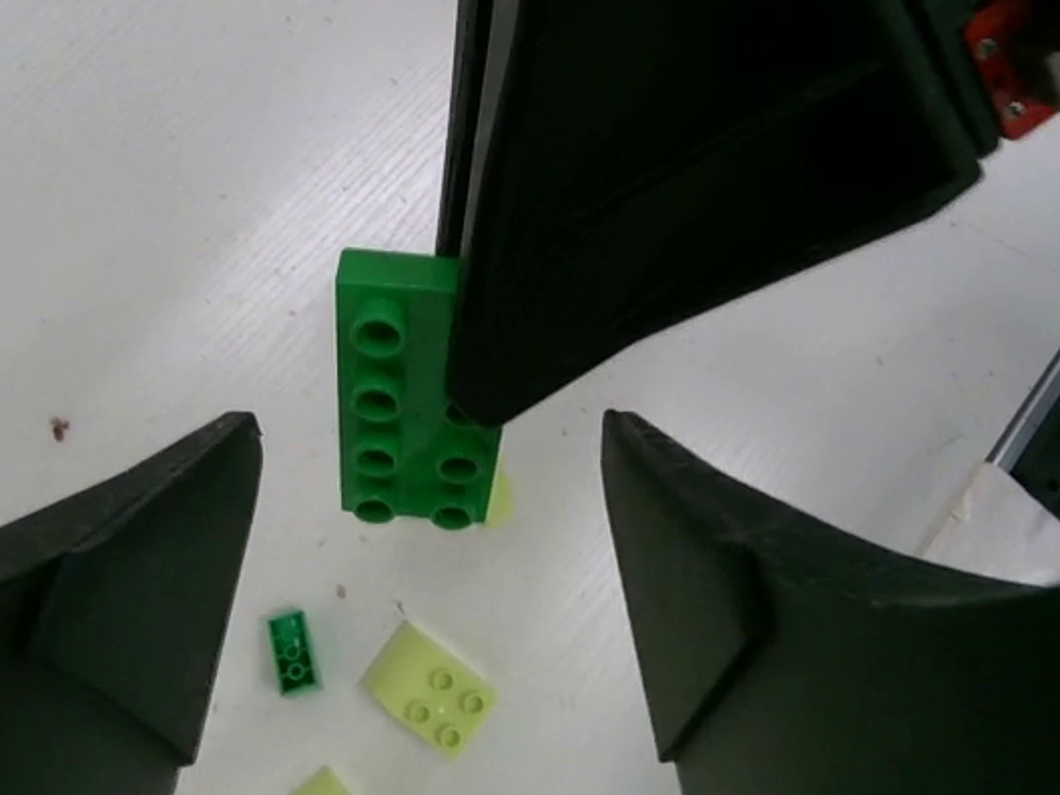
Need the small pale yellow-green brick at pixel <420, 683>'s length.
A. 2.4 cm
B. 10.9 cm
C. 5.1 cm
C
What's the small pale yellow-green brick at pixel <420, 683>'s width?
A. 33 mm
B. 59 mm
A
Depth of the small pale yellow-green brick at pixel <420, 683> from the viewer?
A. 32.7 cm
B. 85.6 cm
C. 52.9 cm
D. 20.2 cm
A
